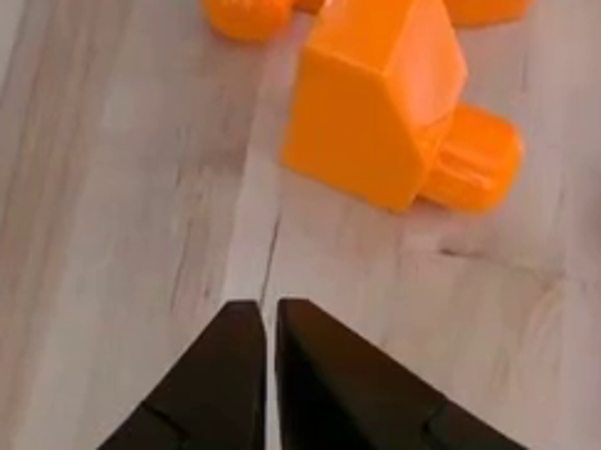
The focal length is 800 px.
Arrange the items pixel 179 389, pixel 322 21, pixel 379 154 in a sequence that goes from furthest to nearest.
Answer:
pixel 379 154
pixel 322 21
pixel 179 389

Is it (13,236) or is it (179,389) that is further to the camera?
(13,236)

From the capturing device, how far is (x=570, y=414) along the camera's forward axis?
0.21 meters

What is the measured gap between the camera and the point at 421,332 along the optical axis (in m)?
0.22

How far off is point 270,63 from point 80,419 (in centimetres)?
11.6

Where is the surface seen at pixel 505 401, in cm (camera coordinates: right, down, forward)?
(5.1, 4.5, 21.4)

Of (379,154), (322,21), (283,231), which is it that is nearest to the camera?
(322,21)

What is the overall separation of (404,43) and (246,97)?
0.230 feet

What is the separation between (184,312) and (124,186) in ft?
0.13

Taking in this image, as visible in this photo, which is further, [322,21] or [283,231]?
[283,231]

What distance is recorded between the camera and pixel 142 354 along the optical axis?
0.21 metres

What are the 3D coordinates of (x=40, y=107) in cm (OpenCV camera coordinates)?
(-7.7, -3.5, 22.9)

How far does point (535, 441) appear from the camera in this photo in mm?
211

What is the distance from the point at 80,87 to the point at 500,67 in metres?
0.12

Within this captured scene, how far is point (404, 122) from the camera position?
18.7 cm

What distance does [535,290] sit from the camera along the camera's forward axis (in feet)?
0.74

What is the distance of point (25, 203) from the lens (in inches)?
8.63

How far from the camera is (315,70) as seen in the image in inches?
7.07

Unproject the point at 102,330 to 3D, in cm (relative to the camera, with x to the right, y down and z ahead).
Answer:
(-5.3, 2.8, 21.0)

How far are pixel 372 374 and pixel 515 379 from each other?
0.470 ft

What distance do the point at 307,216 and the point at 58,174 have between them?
0.07 m

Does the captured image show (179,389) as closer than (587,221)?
Yes

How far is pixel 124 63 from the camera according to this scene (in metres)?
0.24
